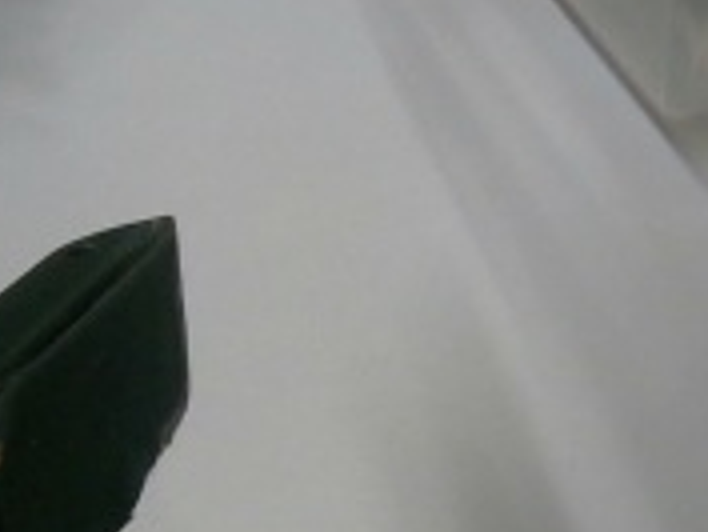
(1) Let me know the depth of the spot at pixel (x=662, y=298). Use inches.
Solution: 8.5 inches.
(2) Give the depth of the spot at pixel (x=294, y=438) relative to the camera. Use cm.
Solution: 21.5 centimeters.
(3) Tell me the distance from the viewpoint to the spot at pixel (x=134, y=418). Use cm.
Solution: 8.5 centimeters.
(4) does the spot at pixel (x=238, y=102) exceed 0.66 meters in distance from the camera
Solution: No.
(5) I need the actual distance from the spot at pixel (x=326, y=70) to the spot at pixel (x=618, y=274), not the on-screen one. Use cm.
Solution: 12.5 centimeters.
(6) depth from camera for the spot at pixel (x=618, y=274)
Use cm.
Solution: 22.3 centimeters.
